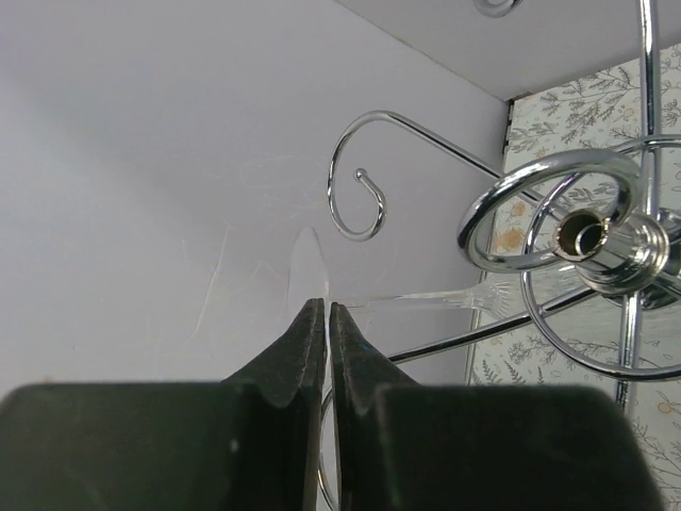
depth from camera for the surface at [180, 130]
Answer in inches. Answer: 15.0 in
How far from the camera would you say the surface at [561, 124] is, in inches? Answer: 18.9 in
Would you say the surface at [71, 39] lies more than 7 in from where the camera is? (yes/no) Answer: yes
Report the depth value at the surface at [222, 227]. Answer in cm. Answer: 40.7 cm
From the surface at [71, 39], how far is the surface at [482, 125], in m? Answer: 0.470 m
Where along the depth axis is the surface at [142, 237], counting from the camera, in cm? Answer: 37.2 cm
